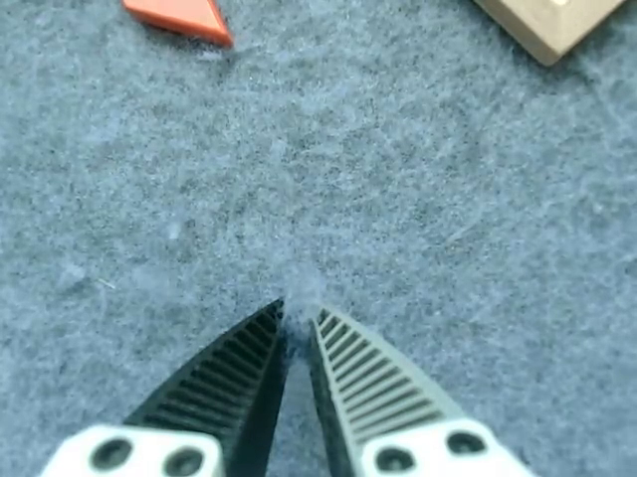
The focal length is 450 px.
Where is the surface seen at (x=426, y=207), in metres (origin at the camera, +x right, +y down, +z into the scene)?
(0.032, -0.009, 0.131)

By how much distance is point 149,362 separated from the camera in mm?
138

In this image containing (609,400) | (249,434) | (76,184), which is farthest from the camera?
(76,184)

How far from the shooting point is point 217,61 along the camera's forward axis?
0.460ft

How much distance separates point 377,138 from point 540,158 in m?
0.046

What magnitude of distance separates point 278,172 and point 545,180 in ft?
0.252

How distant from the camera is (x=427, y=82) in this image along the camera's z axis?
0.435ft

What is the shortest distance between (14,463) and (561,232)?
0.181 m

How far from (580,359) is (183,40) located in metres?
0.150

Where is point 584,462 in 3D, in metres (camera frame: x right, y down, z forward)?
(0.072, 0.061, 0.122)

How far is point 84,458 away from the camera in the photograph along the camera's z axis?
69 mm

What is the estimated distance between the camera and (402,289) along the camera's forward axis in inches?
5.12

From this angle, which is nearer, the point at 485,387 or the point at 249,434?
the point at 249,434

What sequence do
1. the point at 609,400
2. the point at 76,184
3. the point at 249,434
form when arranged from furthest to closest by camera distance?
the point at 76,184, the point at 609,400, the point at 249,434

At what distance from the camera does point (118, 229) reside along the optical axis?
0.463ft

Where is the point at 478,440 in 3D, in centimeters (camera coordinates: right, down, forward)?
(2.6, 3.3, 7.3)

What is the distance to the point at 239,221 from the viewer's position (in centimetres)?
13.7

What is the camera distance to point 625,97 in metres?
0.125

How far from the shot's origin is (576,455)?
12.2 centimetres

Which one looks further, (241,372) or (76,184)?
(76,184)

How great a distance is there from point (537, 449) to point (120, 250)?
13.4cm

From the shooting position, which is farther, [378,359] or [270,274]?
[270,274]

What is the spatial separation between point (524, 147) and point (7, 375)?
173mm
